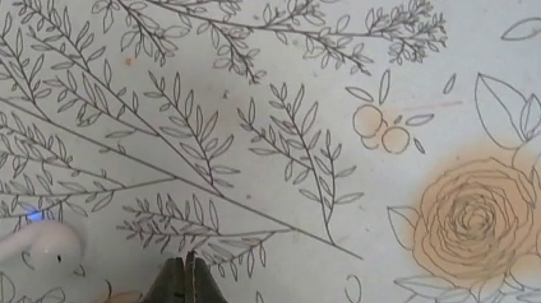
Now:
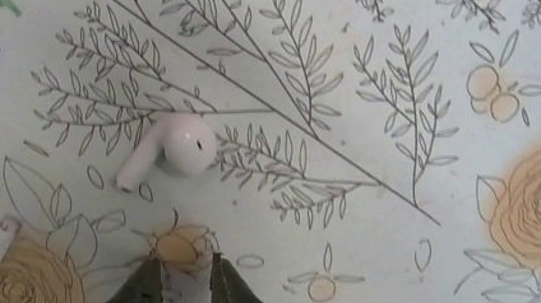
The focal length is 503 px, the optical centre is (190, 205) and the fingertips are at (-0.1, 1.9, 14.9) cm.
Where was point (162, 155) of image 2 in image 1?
[84, 234]
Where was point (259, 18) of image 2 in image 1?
[145, 100]
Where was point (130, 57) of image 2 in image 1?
[40, 152]
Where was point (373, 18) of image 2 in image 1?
[248, 82]
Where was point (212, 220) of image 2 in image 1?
[142, 285]
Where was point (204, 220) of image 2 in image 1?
[136, 286]
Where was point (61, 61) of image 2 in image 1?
out of view
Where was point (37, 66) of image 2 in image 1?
out of view
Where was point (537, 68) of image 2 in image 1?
[417, 99]
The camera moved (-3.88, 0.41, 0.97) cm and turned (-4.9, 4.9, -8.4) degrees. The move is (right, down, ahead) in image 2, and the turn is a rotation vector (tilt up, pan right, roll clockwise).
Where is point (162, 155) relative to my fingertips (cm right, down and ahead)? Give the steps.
Same point in image 1: (84, 234)
Lens distortion: small
Without the rotation = (84, 234) rotated by (4.9, -4.9, 8.4) degrees = (38, 172)
Parallax in x = 38 - 162 = -124 px
Pixels from centre = 38 - 190 = -152 px
Depth = (focal length · move right - pixels from centre · move ahead) / parallax = (503 · (-3.88) - (-152) · 0.97) / (-124) = (-1951.64 - (-147.44)) / (-124) = -1804.2 / (-124) = 14.6 cm
Right of the camera = (x - centre x) · depth / focal length = (162 - 190) · 14.6 / 503 = -0.8 cm
Down from the camera = (y - centre y) · depth / focal length = (155 - 205) · 14.6 / 503 = -1.5 cm
Offset = (right, down, depth) - fingertips = (-0.8, -1.5, 14.6) - (-0.1, 1.9, 14.9) = (-0.7, -3.4, -0.3) cm
Between the fingers? no
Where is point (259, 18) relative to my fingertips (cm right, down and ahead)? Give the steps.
Same point in image 1: (145, 100)
Lens distortion: small
Without the rotation = (145, 100) rotated by (4.9, -4.9, 8.4) degrees = (119, 44)
Parallax in x = 119 - 259 = -140 px
Pixels from centre = 119 - 190 = -71 px
Depth = (focal length · move right - pixels from centre · move ahead) / parallax = (503 · (-3.88) - (-71) · 0.97) / (-140) = (-1951.64 - (-68.87)) / (-140) = -1882.77 / (-140) = 13.4 cm
Right of the camera = (x - centre x) · depth / focal length = (259 - 190) · 13.4 / 503 = 1.8 cm
Down from the camera = (y - centre y) · depth / focal length = (18 - 205) · 13.4 / 503 = -5.0 cm
Offset = (right, down, depth) - fingertips = (1.8, -5.0, 13.4) - (-0.1, 1.9, 14.9) = (1.9, -6.9, -1.5) cm
Between the fingers? no
